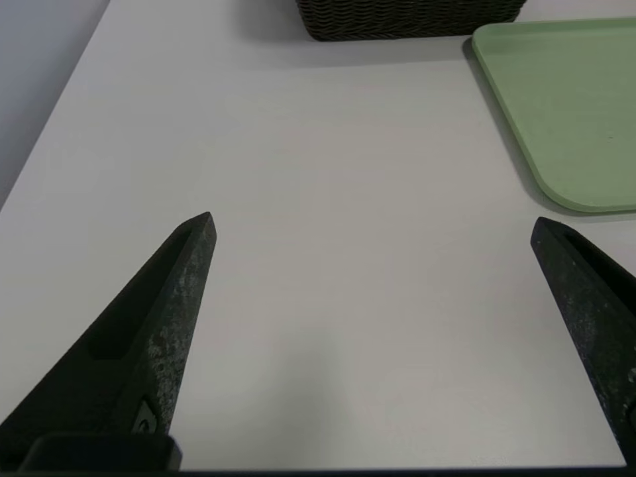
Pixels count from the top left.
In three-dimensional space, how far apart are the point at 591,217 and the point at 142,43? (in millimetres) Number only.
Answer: 495
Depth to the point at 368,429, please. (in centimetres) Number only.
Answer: 23.2
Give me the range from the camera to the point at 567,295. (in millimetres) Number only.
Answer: 104
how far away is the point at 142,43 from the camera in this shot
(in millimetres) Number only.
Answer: 500
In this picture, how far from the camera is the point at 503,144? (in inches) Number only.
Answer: 14.2
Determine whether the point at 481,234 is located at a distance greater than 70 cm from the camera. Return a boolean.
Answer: false
